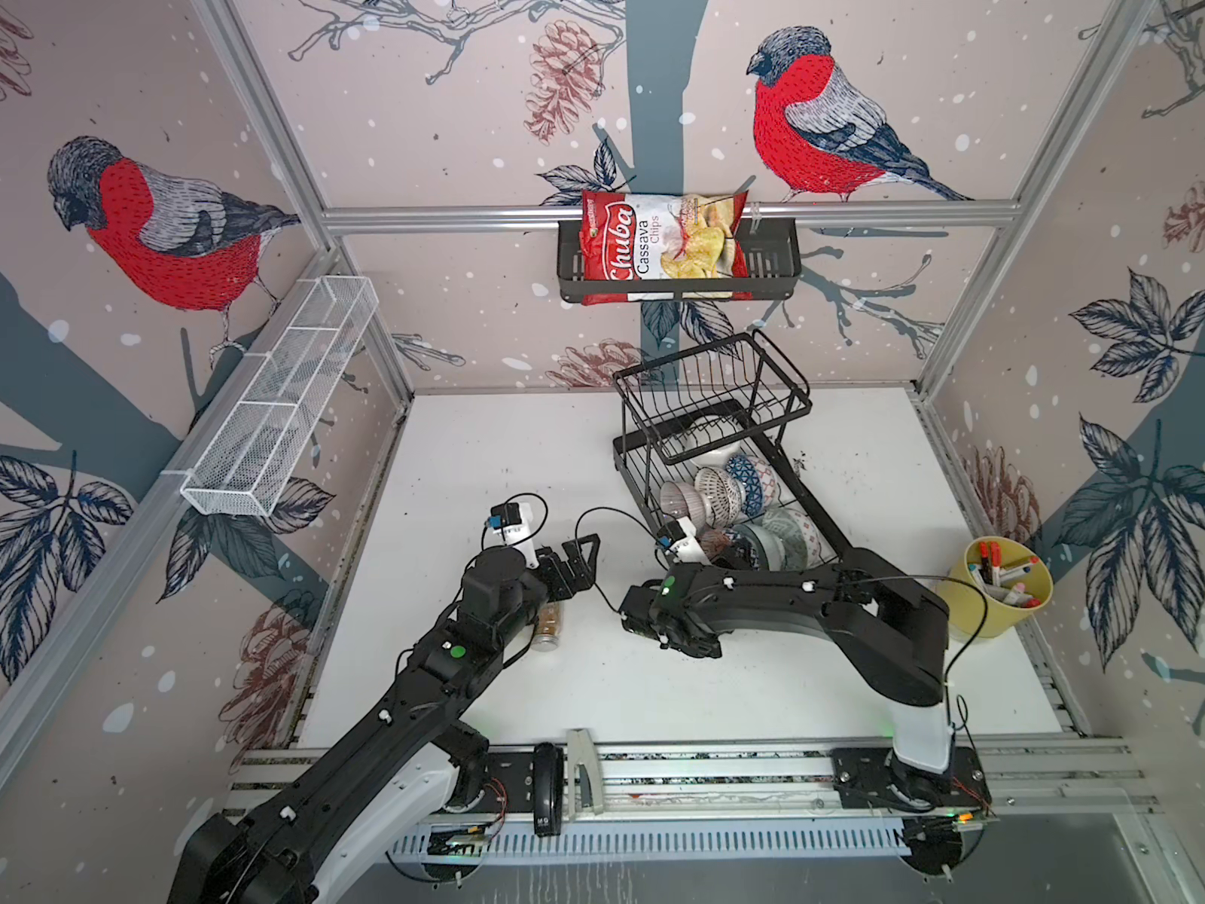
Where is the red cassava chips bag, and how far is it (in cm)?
(625, 236), 88.9 cm
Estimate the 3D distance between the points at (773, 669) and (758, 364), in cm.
50.7
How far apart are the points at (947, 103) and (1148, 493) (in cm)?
62.9
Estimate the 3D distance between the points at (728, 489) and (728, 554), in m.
0.19
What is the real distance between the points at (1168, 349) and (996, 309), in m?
0.37
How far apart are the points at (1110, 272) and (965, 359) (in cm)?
41.2
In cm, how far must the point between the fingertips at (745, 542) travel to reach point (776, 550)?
7.4
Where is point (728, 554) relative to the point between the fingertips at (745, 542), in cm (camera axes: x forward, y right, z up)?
-9.3, -4.1, 0.1
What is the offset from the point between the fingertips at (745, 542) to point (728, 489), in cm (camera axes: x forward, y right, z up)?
8.3, -1.2, 7.3
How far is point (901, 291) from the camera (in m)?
1.09
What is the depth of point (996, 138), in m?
0.87
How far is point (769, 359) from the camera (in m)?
0.94
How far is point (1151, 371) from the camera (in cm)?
71.2
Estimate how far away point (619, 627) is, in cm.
89.5
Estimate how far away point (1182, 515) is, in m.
0.68
